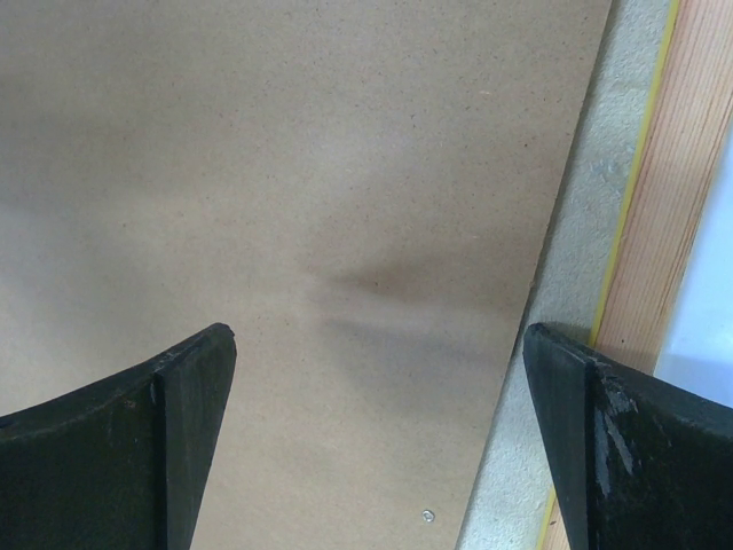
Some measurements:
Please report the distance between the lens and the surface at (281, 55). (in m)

0.155

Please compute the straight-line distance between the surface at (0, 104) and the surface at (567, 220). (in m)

0.233

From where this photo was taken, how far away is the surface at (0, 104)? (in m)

0.216

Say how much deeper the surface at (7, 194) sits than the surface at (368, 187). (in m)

0.078

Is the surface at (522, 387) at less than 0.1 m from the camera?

No.

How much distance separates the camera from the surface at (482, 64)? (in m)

0.131

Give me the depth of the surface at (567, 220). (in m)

0.134

